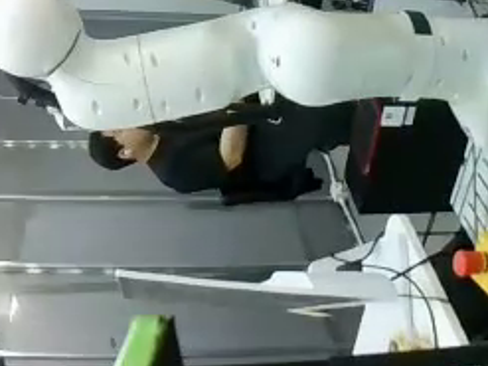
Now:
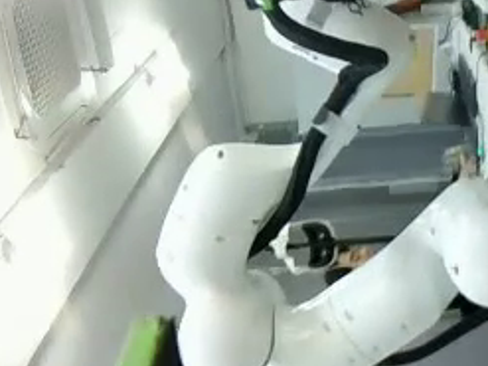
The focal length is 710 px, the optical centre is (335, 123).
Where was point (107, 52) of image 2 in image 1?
out of view
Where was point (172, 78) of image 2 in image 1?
out of view
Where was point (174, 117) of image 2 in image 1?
out of view
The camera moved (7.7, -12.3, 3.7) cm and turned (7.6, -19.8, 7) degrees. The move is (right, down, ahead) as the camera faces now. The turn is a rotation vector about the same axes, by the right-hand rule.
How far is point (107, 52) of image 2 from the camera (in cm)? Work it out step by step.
In image 1: out of view, so can't triangulate
Depth by eye: about 356.6 cm
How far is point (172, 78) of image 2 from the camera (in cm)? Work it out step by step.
In image 1: out of view, so can't triangulate
Depth by eye: about 477.3 cm
